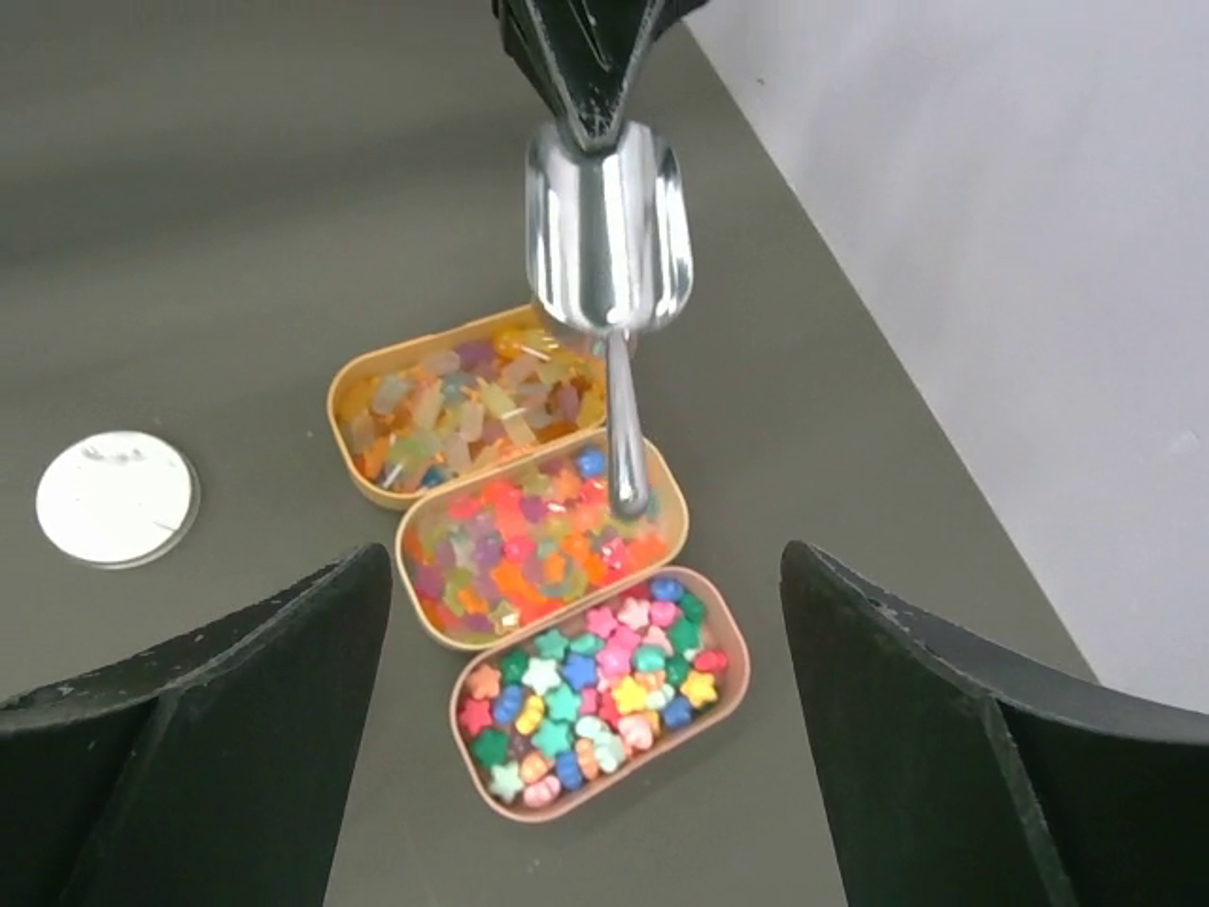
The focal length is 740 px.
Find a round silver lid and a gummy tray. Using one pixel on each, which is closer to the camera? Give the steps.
Round silver lid: pixel (119, 492), depth ≈ 44.4 cm
Gummy tray: pixel (354, 386), depth ≈ 49.2 cm
Comparison: 44.4 < 49.2
Closer to the camera: round silver lid
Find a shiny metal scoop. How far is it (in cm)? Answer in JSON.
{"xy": [607, 218], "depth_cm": 26.0}
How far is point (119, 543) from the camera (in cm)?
43.4
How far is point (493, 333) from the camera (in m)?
0.530
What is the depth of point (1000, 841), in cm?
6.9
